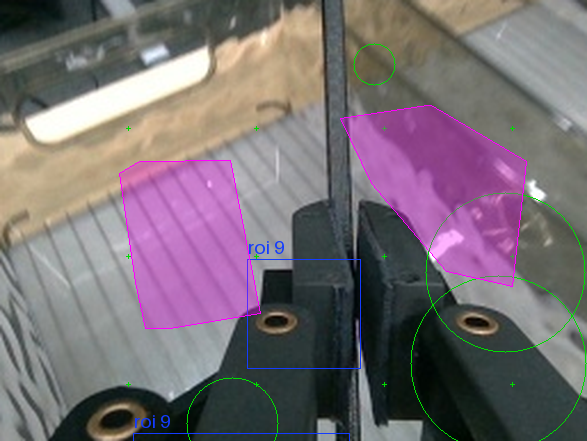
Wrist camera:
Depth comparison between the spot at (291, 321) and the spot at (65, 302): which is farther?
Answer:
The spot at (65, 302).
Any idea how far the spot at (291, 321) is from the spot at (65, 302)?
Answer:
6.4 inches.
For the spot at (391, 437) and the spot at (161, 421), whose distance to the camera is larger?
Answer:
The spot at (391, 437).
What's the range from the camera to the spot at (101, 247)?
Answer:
8.6 inches.
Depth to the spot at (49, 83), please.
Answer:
7.5 inches.
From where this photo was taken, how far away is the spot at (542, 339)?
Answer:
6.6 inches.
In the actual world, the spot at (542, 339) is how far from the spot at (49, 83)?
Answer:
8.0 inches.
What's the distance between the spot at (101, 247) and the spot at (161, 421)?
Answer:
6.9 inches.
